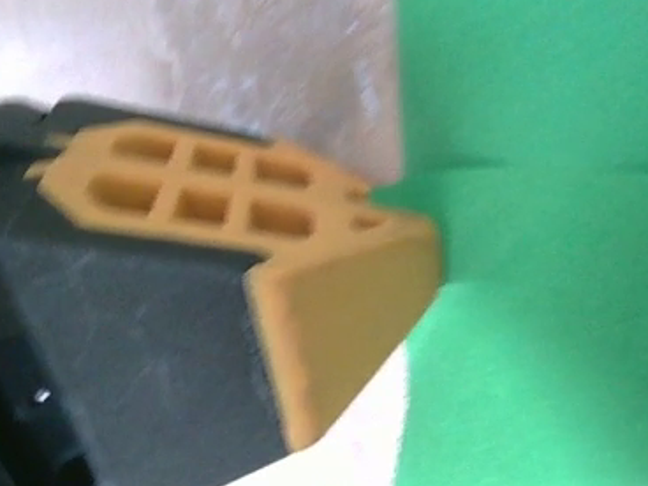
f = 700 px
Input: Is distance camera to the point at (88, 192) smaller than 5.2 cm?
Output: no
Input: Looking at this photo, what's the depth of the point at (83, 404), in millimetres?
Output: about 101 mm
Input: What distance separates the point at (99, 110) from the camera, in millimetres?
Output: about 129 mm
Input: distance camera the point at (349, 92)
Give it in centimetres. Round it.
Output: about 13 cm
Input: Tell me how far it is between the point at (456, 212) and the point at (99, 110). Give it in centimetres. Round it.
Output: about 7 cm
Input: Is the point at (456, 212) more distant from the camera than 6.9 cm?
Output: yes
